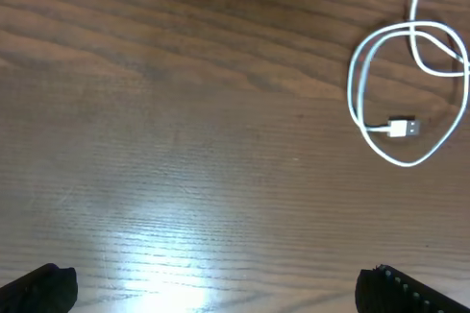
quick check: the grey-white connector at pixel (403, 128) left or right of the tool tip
right
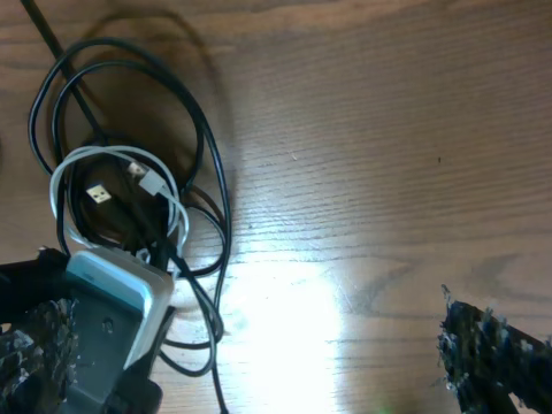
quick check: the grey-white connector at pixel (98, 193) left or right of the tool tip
left
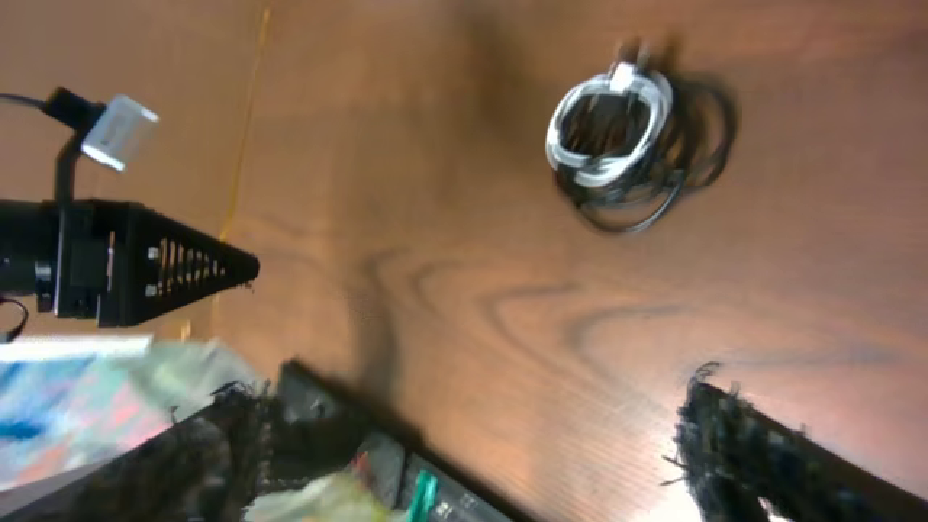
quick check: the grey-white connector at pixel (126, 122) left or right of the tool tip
left
